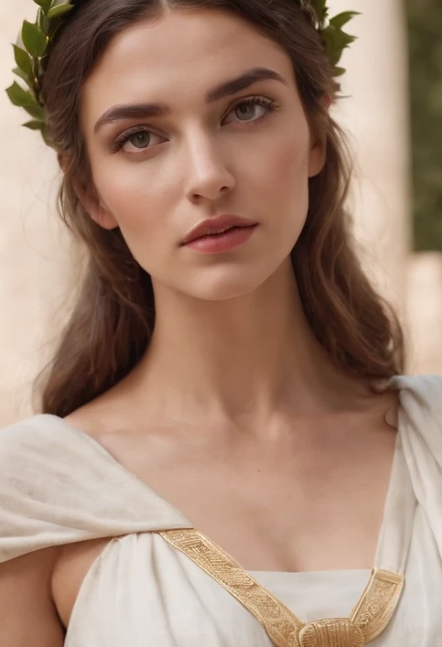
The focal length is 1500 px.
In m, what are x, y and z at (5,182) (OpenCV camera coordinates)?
(-2.11, -1.38, 14.73)

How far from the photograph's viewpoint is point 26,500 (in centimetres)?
349

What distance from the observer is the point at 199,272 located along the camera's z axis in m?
3.53

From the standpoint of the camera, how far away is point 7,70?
1506 cm

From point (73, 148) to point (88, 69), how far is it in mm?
244

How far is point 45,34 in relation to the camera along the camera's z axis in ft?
12.6

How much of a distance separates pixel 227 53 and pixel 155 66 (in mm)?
172

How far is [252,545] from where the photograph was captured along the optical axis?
346 centimetres

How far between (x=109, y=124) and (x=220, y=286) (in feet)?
1.54

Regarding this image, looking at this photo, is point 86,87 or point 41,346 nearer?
point 86,87

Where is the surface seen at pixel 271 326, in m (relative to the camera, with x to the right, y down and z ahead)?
(0.13, 0.01, 3.87)

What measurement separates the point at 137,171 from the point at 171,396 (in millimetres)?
644

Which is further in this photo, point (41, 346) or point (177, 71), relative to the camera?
point (41, 346)

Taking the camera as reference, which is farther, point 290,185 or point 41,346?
point 41,346

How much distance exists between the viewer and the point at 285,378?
3.94 metres

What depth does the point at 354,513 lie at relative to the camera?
362 cm

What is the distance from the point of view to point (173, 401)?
12.7 ft

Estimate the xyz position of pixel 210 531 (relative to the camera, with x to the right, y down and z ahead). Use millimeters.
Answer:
(-26, 484, 3479)

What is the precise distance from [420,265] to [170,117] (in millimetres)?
19456

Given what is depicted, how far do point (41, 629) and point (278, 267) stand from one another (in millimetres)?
1097

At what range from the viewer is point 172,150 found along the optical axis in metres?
3.51
